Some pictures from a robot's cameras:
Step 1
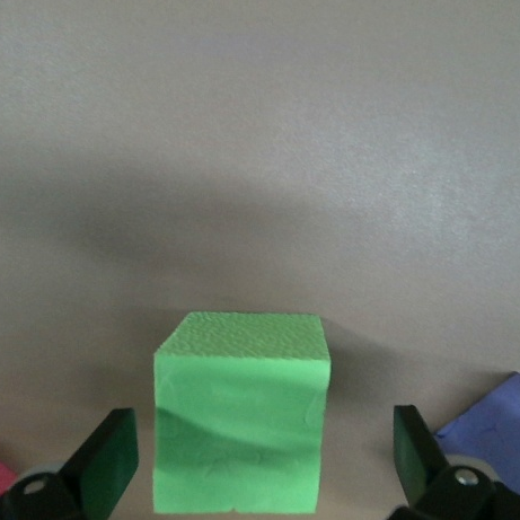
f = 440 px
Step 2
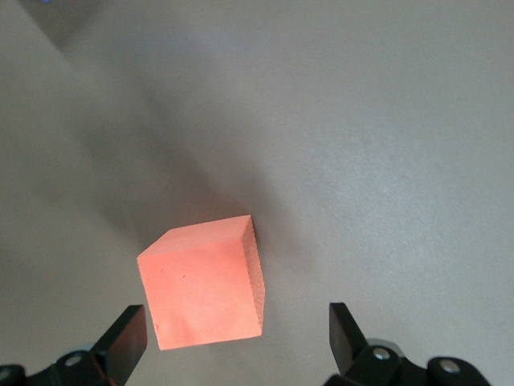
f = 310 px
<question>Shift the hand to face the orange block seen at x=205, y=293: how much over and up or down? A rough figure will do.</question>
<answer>Go 2 cm left and 0 cm up.</answer>
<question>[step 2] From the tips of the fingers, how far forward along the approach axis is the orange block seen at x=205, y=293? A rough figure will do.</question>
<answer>About 1 cm.</answer>
